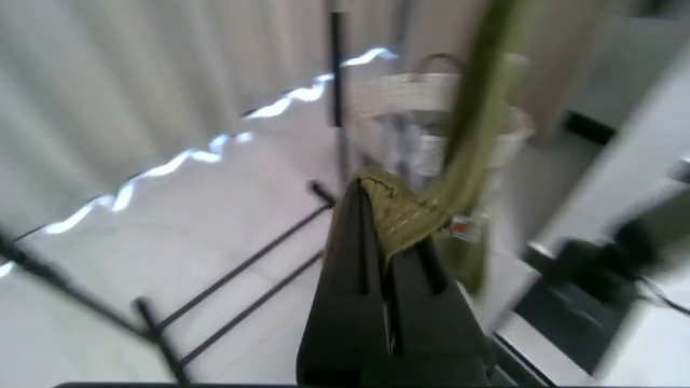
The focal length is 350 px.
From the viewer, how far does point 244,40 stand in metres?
1.391

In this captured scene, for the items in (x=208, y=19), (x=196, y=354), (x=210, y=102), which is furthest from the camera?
(x=210, y=102)

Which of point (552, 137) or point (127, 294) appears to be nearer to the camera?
point (127, 294)

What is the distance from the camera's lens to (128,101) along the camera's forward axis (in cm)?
121.8

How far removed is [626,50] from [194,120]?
1660 mm

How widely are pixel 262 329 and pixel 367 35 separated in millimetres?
1581

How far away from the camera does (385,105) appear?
3.868 feet

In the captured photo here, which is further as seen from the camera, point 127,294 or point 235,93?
point 235,93

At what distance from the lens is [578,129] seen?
61.66 inches

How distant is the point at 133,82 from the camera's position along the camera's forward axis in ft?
3.908

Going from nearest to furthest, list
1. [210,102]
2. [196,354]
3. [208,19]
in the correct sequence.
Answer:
1. [196,354]
2. [208,19]
3. [210,102]

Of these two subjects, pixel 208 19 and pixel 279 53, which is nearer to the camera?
pixel 208 19

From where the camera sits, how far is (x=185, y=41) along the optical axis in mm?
1218

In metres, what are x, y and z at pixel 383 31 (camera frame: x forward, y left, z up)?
(1.973, -0.225, 0.937)

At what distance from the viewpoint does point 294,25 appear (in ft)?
4.962

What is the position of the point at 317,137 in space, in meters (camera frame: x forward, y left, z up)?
(1.600, 0.119, 0.271)

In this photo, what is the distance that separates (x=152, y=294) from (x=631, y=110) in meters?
1.908

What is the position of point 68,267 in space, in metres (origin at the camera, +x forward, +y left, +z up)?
(1.203, 0.957, -0.247)

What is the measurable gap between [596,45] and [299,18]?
3.715ft

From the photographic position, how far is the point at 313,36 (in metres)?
1.626

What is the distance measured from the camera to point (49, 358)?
1.030 metres

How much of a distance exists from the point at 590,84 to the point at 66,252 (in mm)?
2126

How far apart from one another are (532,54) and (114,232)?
5.694 feet
